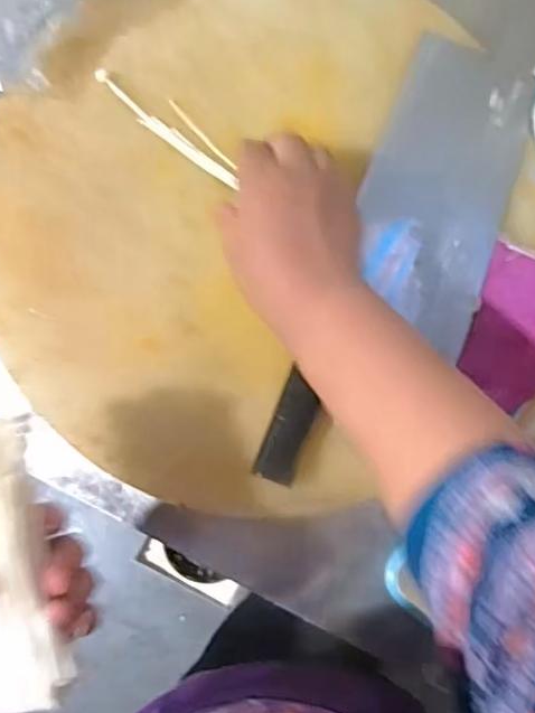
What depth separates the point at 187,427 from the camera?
470mm

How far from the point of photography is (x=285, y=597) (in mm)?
485

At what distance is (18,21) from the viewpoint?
492 millimetres

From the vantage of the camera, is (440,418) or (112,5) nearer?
(440,418)

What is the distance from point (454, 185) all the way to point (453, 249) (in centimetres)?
4.7

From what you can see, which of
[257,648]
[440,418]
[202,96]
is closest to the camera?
[440,418]

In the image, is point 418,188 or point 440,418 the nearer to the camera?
point 440,418

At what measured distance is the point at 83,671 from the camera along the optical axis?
1.208 meters

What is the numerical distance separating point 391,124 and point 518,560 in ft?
1.115

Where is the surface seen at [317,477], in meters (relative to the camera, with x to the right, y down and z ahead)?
(0.037, 0.088, 0.459)

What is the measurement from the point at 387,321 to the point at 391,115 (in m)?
0.204

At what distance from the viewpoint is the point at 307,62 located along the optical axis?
51.2 cm

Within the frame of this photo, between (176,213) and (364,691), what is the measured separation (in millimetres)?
530

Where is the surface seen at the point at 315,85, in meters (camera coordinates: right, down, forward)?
(0.038, -0.192, 0.507)

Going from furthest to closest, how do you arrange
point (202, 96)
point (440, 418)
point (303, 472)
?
1. point (202, 96)
2. point (303, 472)
3. point (440, 418)

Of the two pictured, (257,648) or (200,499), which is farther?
(257,648)

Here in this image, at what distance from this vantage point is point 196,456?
1.535 ft

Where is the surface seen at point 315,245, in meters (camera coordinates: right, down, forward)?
(0.029, -0.059, 0.379)

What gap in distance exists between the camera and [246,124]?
504 millimetres

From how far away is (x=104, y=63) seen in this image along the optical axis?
51.0 cm

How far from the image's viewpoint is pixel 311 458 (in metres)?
0.457

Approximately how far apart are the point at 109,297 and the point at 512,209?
0.303 meters

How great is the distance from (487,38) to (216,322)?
34.1 centimetres
